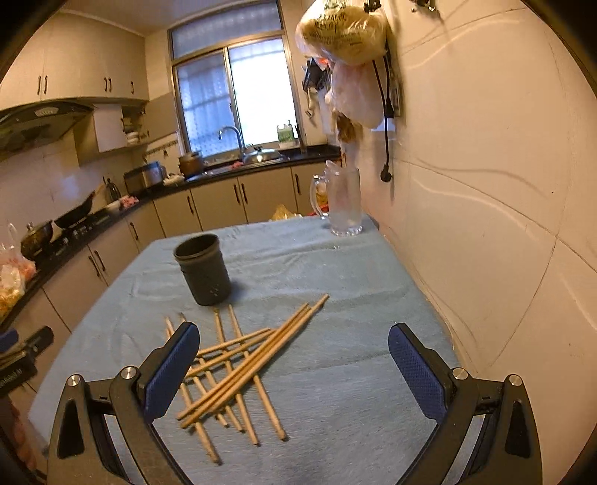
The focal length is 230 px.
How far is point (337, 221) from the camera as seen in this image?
0.525 m

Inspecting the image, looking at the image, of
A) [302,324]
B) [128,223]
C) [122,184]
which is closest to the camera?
[302,324]

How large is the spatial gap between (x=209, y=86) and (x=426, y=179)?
2186mm

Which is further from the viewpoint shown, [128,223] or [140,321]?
[128,223]

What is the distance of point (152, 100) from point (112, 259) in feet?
5.302

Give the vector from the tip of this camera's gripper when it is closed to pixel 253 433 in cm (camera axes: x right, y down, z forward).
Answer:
(-4.2, 13.8, 4.5)

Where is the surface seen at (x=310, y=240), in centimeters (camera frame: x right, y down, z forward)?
(3.8, -3.8, 52.4)

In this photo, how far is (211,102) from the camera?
1.721 m

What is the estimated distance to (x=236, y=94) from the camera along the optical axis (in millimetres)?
1672

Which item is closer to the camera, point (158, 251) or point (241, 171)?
point (158, 251)

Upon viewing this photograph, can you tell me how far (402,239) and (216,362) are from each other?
62.7 centimetres

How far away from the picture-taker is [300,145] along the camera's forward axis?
181.6 centimetres

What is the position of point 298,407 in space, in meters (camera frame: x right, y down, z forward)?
(0.005, 0.157, 0.202)

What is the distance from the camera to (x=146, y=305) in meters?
0.383

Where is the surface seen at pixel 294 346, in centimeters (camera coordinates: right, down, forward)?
(0.0, 11.4, 27.6)

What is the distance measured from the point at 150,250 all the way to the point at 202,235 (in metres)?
0.390

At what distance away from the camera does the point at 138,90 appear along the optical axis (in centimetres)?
129.1

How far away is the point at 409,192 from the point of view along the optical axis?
0.555 metres

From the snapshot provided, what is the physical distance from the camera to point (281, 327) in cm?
29.6

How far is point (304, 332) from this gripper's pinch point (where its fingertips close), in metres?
0.179

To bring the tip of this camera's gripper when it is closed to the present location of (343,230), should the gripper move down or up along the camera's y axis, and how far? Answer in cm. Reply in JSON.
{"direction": "up", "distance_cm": 9.8}

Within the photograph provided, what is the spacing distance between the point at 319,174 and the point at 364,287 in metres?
1.238

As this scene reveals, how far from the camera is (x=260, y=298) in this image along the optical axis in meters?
0.371

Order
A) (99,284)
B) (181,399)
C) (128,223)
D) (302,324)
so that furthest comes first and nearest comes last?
1. (128,223)
2. (99,284)
3. (302,324)
4. (181,399)

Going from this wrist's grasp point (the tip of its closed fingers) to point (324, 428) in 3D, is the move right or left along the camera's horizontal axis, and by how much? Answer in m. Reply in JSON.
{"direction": "right", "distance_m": 0.028}

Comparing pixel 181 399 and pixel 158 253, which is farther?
pixel 158 253

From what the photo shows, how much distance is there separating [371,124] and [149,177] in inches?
63.06
